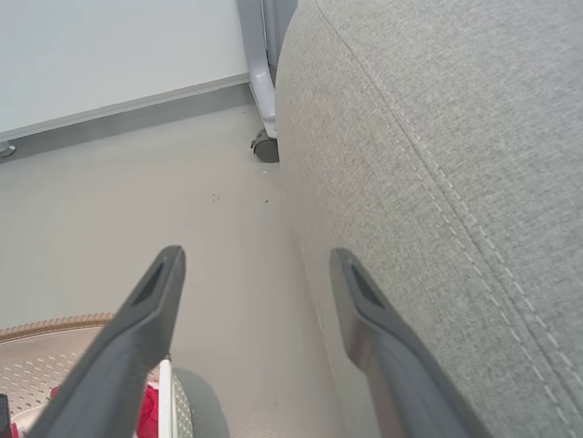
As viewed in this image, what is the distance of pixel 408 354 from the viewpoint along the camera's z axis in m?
0.075

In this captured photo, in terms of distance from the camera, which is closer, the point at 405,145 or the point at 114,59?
the point at 405,145

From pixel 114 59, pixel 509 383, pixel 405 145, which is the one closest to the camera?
pixel 509 383

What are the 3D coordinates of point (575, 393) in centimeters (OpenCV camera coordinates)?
(8.5, 5.3, 11.7)

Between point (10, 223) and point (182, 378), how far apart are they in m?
0.473

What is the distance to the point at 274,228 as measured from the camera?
572 millimetres

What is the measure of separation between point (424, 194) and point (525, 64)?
7.9 centimetres

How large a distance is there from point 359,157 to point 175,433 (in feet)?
0.754

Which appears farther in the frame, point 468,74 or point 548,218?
point 468,74

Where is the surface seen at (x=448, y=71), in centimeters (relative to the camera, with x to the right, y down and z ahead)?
(8.0, -7.5, 19.9)

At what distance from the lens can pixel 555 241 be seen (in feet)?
0.450

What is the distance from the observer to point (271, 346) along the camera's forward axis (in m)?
0.454

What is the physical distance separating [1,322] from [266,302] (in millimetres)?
406

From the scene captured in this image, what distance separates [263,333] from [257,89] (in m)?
0.445

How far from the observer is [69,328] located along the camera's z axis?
0.329 metres

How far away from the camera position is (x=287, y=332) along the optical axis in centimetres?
46.5

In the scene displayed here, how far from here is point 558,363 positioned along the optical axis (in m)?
0.122

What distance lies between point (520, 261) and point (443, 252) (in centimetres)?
2.7

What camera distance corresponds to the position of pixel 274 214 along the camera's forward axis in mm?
590

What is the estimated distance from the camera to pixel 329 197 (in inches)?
9.42

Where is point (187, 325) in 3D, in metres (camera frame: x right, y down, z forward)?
(-0.141, 0.144, 0.476)

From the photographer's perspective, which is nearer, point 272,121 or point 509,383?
point 509,383

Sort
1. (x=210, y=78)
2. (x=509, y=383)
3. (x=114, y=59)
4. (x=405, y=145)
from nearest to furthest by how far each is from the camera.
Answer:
(x=509, y=383) → (x=405, y=145) → (x=114, y=59) → (x=210, y=78)
